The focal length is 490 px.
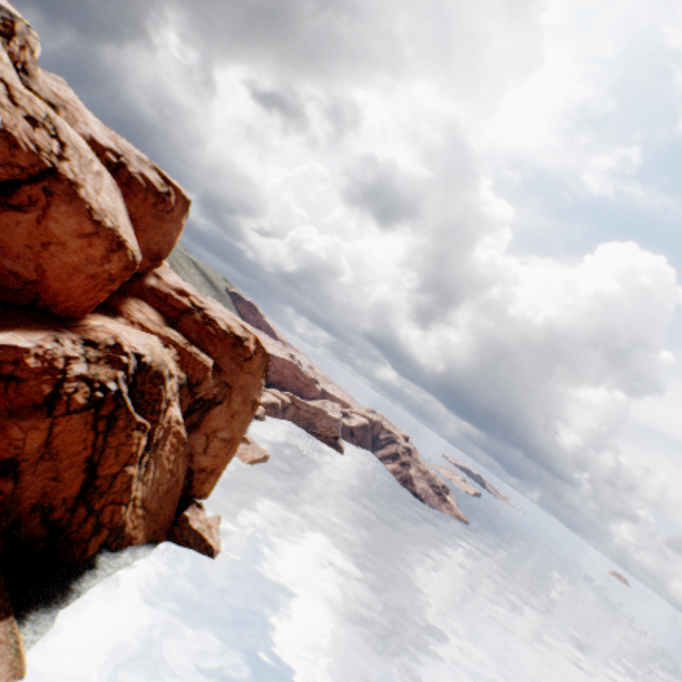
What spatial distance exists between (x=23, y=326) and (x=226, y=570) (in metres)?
29.8

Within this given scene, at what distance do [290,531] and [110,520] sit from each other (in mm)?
32438

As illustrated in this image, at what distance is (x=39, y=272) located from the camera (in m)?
37.3

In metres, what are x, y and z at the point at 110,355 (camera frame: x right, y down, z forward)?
(-16.20, 1.05, 37.43)

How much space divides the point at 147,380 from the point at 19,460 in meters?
9.96

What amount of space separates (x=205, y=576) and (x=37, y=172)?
118ft

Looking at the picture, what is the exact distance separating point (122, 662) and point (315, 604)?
2474 centimetres

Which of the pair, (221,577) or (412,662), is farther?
(412,662)

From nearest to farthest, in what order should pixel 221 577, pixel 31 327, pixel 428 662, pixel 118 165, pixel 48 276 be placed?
pixel 31 327 < pixel 48 276 < pixel 118 165 < pixel 221 577 < pixel 428 662

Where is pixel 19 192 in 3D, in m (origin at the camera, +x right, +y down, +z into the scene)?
(-21.17, -9.94, 35.62)

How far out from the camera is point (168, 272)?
190 feet

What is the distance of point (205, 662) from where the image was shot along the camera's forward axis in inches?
1490

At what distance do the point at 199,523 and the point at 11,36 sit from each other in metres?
43.7

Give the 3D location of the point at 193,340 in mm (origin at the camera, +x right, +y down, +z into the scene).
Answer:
(-15820, -82, 56514)

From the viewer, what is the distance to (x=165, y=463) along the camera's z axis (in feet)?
159

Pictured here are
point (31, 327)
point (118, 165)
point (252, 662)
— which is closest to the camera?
point (31, 327)

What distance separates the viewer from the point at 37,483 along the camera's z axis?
34.2m

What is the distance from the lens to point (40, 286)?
37.6 metres

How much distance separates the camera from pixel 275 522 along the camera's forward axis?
67778mm

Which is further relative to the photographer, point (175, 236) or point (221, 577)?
point (175, 236)

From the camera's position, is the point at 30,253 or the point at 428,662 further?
the point at 428,662

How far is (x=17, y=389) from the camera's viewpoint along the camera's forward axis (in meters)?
32.2

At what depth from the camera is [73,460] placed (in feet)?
117
